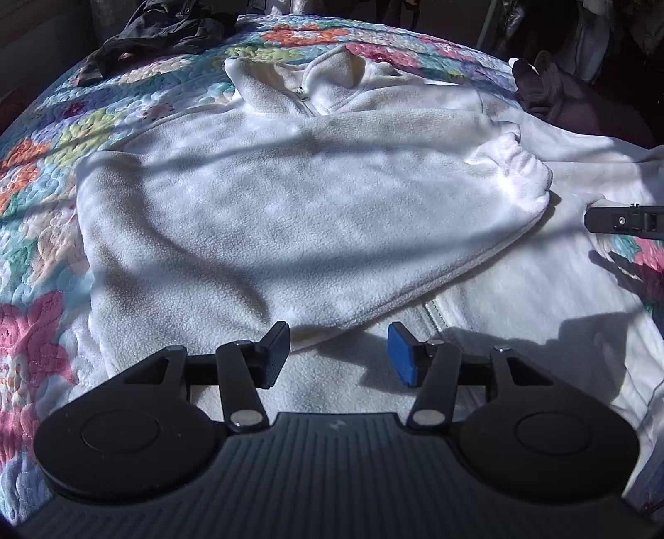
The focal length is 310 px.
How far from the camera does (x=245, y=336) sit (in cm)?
17.0

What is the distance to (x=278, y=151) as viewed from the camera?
25.8 centimetres

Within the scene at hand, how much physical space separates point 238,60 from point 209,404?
1.094ft

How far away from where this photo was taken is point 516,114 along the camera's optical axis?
374mm

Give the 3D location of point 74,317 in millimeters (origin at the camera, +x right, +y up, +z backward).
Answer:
(-195, -46, -167)

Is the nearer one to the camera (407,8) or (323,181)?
(323,181)

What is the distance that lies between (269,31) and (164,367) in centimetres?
65.8

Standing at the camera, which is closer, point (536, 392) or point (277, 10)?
point (536, 392)

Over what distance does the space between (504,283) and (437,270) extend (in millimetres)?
68

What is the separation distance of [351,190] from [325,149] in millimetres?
52

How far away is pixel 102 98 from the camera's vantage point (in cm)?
33.7

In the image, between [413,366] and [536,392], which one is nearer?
[536,392]

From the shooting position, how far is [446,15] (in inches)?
32.15

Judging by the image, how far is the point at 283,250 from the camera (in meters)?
0.21

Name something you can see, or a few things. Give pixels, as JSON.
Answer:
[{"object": "floral quilt", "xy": [54, 137]}]

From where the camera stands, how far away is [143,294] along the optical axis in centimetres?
16.3

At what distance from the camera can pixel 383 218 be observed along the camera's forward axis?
238 mm

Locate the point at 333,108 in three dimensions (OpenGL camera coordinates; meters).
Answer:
(-0.002, 0.162, -0.313)
